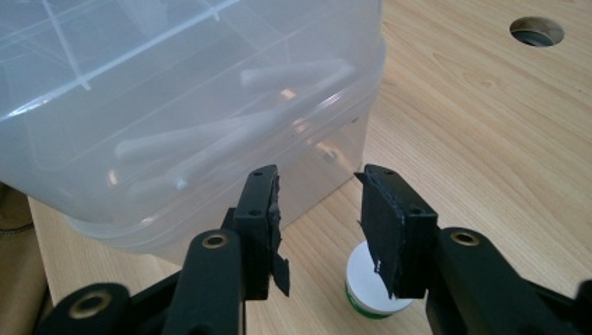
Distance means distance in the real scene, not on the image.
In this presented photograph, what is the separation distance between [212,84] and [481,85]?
10.80 inches

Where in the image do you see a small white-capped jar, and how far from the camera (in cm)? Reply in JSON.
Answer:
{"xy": [366, 284], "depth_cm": 16.4}

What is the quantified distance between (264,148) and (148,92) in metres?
0.058

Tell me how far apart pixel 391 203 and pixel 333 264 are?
6.20 inches

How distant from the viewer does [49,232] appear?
26.7cm

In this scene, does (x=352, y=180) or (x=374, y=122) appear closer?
(x=352, y=180)

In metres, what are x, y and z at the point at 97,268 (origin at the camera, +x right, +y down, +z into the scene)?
(-0.161, 0.082, 0.244)

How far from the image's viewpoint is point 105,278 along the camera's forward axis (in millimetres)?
239

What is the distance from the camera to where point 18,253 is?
0.917 ft

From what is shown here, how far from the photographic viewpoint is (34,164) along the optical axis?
0.101 meters

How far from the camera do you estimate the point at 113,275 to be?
0.239 metres

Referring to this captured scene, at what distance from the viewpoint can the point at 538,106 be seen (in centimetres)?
27.1

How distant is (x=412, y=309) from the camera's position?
202 millimetres

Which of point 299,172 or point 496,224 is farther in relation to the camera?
point 496,224

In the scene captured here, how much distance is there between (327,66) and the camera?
0.151 metres

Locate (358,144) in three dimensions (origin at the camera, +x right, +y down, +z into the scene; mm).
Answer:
(46, -17, 224)

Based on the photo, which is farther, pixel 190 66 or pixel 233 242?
pixel 190 66
